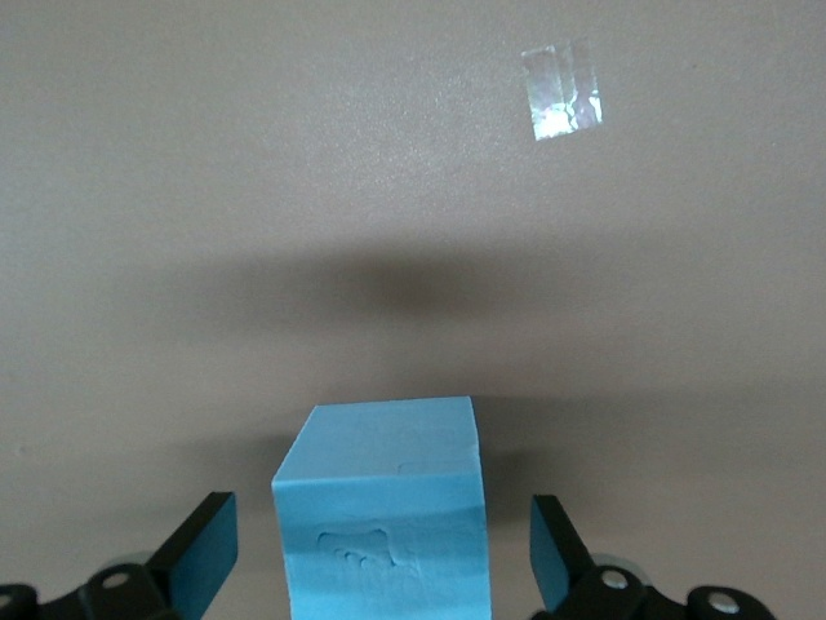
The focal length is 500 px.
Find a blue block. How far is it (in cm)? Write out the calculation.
Pixel: (377, 483)
Edge pixels: (278, 520), (484, 507)
Apparent size = √((484 − 278)² + (520 − 507)²) = 206 px
Actual size ≈ 5.8 cm
Depth = focal length × actual size ÷ apparent size = 500 × 5.8 ÷ 206 = 14.1 cm
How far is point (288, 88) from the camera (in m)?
0.17
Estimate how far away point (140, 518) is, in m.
0.21
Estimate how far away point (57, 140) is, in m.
0.18
